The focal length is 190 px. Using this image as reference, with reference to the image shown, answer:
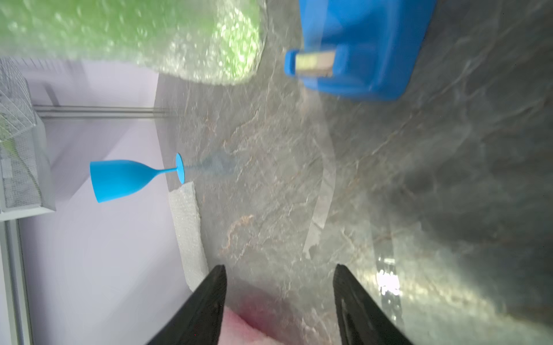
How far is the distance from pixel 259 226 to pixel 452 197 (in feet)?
0.590

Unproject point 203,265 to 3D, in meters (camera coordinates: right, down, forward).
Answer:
(-0.172, 0.210, 0.446)

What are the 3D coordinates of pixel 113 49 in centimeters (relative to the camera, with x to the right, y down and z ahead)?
(-11.3, -7.6, 13.2)

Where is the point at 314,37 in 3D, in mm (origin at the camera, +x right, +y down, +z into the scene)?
(19, -63, 101)

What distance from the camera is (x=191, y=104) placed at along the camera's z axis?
1.173 feet

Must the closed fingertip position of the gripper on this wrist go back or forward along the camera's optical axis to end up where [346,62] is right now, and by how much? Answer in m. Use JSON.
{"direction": "back", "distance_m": 0.021}

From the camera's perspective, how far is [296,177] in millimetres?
169

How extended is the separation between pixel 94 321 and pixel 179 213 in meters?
0.405

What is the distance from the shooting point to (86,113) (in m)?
0.657

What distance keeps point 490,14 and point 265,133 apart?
0.505 feet

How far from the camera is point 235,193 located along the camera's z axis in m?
0.266

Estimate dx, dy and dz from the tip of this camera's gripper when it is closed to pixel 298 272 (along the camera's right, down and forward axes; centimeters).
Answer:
(1.8, 4.2, 8.8)

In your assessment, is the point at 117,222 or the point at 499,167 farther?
the point at 117,222

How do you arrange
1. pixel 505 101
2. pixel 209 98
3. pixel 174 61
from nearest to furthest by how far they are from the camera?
pixel 505 101 < pixel 174 61 < pixel 209 98

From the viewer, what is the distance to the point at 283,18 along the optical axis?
0.154 meters

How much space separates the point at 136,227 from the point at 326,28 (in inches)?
32.52

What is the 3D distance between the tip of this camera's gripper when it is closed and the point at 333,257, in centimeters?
6.9

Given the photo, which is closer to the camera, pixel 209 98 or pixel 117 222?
pixel 209 98

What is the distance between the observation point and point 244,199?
24.7 centimetres

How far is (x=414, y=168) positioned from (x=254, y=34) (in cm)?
15.8

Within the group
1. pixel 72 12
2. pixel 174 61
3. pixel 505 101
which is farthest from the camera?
pixel 174 61

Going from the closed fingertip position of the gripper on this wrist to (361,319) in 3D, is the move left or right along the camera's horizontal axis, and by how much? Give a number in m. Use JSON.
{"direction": "right", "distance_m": 0.028}

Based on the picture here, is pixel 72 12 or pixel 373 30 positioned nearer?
pixel 373 30

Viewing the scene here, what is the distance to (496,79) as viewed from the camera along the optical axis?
74mm

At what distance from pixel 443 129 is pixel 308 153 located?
8.3cm

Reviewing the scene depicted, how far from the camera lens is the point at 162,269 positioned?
695mm

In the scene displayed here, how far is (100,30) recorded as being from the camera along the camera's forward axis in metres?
0.118
